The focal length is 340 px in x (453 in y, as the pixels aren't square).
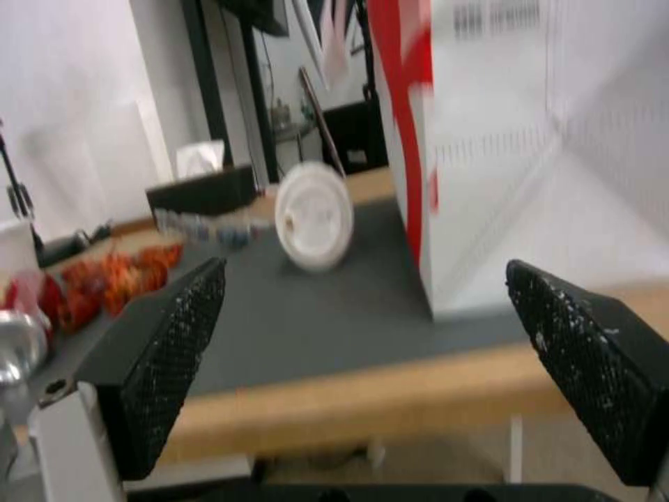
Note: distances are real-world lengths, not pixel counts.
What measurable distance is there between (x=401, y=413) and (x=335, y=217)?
21.5cm

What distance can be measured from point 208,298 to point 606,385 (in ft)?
0.359

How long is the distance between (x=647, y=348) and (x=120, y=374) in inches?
4.56

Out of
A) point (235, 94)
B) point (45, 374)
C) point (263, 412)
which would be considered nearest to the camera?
point (263, 412)

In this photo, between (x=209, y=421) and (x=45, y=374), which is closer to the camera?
(x=209, y=421)

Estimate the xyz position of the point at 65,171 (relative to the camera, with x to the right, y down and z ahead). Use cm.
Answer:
(-73.3, -15.7, 89.6)

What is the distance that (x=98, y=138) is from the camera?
82.9 cm

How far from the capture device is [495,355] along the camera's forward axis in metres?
0.214

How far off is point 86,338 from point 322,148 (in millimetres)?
2472

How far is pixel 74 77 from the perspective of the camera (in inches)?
32.87

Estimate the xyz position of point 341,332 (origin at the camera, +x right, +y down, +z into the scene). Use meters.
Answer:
(0.004, 0.052, 0.280)

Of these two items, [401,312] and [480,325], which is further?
[401,312]

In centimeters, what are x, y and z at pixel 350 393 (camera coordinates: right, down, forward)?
(0.9, 7.0, 21.8)

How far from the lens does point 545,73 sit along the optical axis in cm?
21.5

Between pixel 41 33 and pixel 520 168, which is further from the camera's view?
pixel 41 33

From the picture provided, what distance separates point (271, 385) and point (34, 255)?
0.614 metres

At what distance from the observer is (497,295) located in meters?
0.249

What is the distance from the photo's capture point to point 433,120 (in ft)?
0.743

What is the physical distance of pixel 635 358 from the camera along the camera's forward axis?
72mm

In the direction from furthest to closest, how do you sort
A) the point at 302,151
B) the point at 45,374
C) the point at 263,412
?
1. the point at 302,151
2. the point at 45,374
3. the point at 263,412

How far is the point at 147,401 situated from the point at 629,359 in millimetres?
108

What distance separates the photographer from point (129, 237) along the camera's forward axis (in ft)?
2.723

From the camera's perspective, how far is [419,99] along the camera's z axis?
22.9 cm
